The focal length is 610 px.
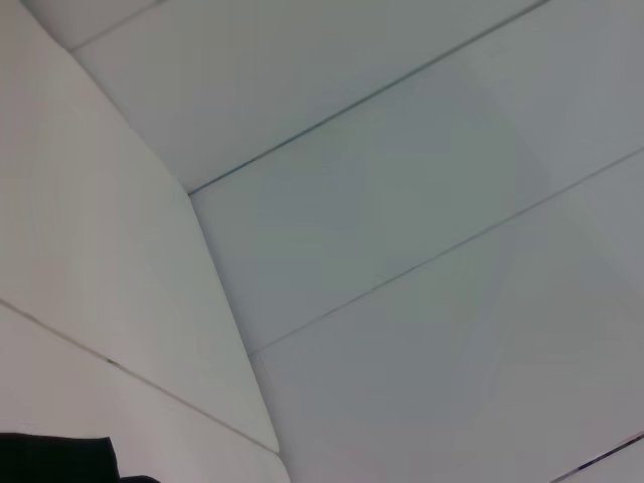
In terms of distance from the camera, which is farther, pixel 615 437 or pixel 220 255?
pixel 220 255

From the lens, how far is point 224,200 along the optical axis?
1.213m

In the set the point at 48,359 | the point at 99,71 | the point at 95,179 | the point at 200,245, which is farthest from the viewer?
the point at 200,245

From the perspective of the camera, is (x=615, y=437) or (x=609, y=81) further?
(x=609, y=81)

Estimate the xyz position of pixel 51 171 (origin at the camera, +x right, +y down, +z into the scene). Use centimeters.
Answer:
(-27.2, -7.6, 63.8)

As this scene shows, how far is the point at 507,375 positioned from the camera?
3.000 feet

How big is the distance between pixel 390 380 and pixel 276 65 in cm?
57.0

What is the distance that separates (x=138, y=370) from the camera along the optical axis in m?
0.598

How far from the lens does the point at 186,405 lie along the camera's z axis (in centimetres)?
67.5

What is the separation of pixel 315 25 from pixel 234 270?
1.491 feet

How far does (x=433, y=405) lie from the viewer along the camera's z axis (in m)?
0.927

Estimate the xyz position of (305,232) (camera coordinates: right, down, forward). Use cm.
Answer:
(-1.8, -2.3, 112.5)

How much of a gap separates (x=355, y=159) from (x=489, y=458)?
57.1 cm

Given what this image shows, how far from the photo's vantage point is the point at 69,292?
1.781ft

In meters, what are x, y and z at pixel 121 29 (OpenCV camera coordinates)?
(-0.289, -0.322, 0.922)

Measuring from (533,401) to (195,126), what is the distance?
72.8cm

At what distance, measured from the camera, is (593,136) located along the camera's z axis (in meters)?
1.046

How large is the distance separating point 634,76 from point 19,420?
109.0 centimetres

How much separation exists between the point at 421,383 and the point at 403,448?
0.325 ft

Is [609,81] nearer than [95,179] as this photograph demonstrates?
No

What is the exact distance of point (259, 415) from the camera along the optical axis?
936 mm

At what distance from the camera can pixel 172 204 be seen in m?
1.072

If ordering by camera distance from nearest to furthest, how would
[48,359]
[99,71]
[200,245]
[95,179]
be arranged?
[48,359], [95,179], [99,71], [200,245]
